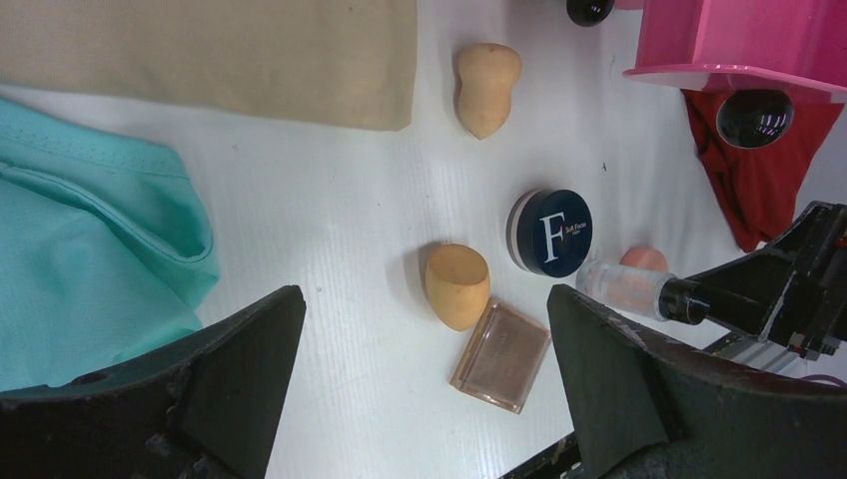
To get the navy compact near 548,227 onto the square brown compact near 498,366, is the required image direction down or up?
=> down
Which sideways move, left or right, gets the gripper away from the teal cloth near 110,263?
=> right
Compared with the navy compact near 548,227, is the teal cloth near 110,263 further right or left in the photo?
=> left
